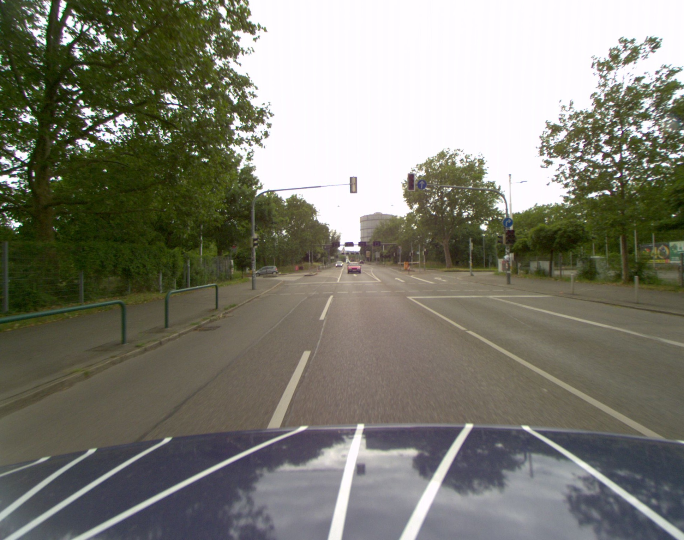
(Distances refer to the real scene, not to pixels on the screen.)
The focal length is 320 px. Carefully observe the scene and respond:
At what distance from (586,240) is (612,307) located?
10.3m

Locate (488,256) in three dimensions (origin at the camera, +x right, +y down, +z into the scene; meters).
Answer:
(28.34, -2.68, 60.16)

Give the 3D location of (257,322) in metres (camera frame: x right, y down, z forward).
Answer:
(-2.40, 1.50, 9.44)

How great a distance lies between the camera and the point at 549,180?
17.2m

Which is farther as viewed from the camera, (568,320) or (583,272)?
(583,272)

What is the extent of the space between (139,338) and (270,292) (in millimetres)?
10952

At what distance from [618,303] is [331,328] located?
1088 centimetres

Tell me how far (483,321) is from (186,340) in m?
7.59

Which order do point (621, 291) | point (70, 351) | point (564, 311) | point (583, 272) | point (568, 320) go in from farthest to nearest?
point (583, 272)
point (621, 291)
point (564, 311)
point (568, 320)
point (70, 351)

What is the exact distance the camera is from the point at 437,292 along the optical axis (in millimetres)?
16925

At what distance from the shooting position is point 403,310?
1087cm

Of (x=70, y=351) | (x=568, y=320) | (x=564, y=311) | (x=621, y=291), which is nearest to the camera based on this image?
(x=70, y=351)

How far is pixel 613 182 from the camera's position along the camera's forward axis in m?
13.8

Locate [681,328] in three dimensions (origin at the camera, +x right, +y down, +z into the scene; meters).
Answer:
(8.47, 1.46, 7.49)

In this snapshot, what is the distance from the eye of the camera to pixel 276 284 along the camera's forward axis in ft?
77.4

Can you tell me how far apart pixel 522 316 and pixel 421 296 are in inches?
224

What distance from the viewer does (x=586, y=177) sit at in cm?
1516

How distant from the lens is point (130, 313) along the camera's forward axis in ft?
36.0

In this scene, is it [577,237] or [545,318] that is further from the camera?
[577,237]

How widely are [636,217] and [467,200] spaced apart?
24.6 metres

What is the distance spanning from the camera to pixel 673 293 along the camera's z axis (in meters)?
12.3

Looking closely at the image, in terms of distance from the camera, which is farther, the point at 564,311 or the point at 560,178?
the point at 560,178

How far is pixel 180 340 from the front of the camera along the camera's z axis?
7533 millimetres
